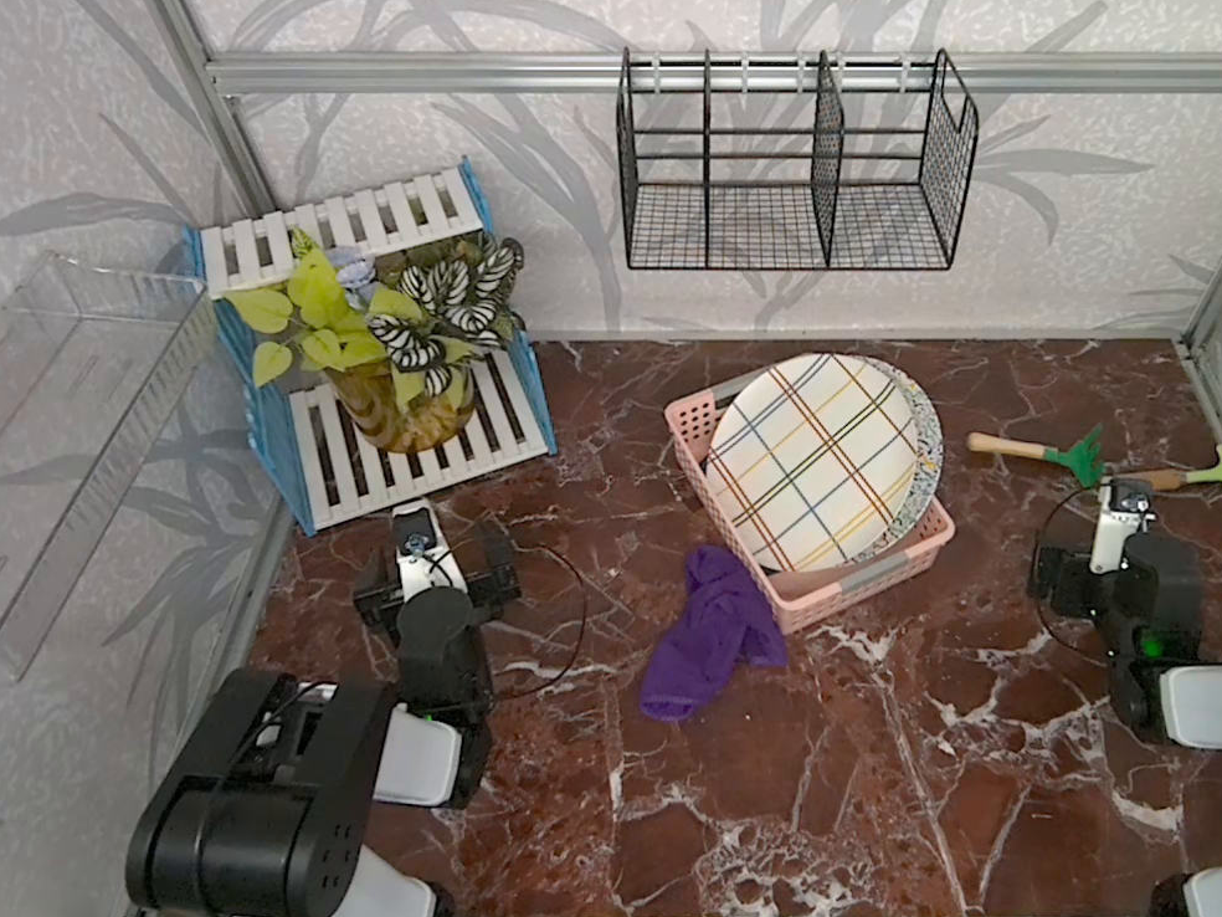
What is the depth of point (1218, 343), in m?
1.241
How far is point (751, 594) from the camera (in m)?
0.945
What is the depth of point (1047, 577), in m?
0.889
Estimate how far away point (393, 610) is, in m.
0.813
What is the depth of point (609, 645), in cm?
95.4
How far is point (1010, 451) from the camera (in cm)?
109.6
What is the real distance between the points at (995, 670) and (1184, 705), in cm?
27.5
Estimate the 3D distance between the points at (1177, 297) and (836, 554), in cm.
64.1
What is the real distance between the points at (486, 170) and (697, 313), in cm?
33.3
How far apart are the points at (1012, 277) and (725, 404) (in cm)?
43.4
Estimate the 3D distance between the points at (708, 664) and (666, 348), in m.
0.467
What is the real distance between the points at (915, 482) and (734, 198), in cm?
41.3
